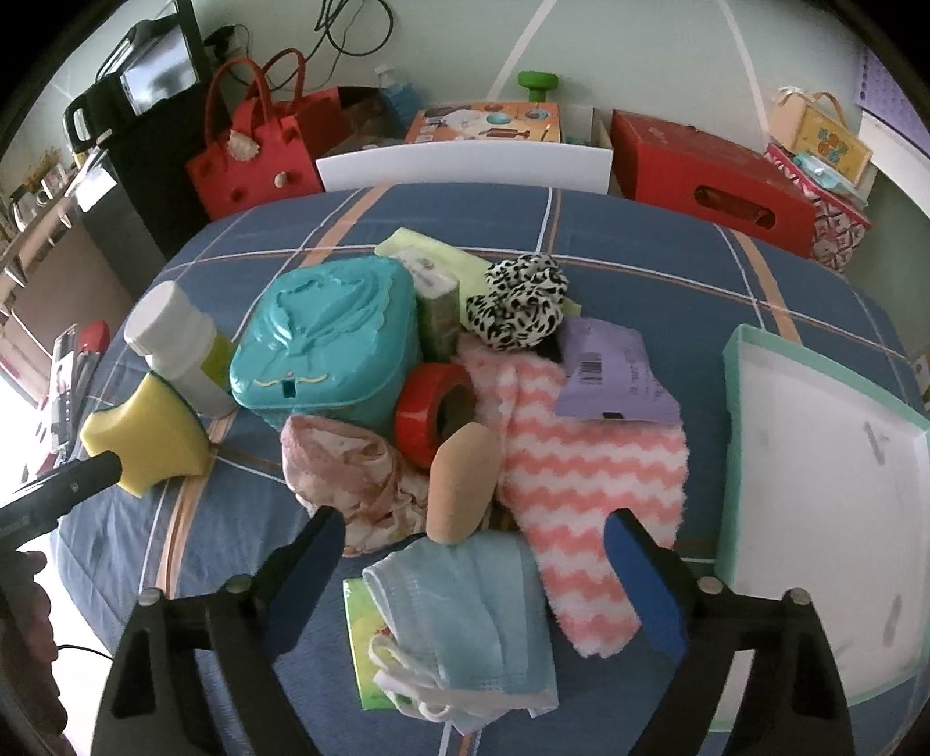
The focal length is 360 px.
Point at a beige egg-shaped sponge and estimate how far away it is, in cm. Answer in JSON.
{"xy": [466, 466], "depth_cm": 12.8}
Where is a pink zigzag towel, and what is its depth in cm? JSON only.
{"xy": [569, 471], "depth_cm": 15.5}
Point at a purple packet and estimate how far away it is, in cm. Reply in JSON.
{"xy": [605, 363], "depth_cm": 15.6}
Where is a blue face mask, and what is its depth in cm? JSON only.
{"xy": [463, 610], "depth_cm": 12.4}
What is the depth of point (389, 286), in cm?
14.2
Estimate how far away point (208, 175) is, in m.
0.405
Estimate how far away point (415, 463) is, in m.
0.155
